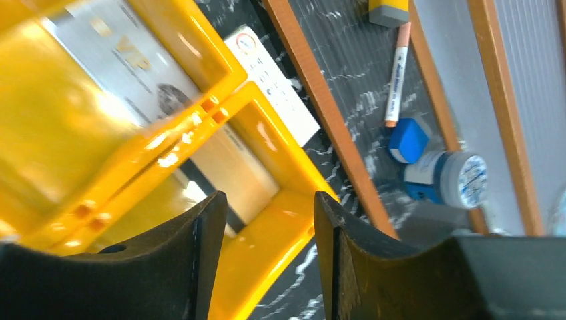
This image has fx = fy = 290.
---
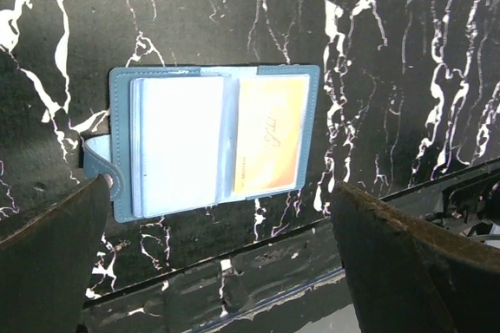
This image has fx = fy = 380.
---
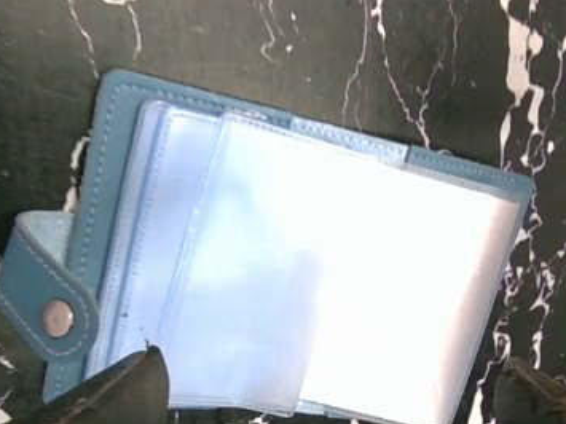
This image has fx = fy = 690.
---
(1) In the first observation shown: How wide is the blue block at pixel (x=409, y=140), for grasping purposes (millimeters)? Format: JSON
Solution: {"result_mm": 46}
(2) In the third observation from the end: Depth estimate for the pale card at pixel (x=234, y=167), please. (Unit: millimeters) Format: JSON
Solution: {"result_mm": 257}
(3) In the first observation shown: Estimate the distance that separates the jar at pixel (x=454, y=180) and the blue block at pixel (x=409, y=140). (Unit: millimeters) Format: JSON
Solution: {"result_mm": 64}
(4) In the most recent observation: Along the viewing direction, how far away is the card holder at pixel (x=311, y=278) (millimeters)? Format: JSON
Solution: {"result_mm": 234}
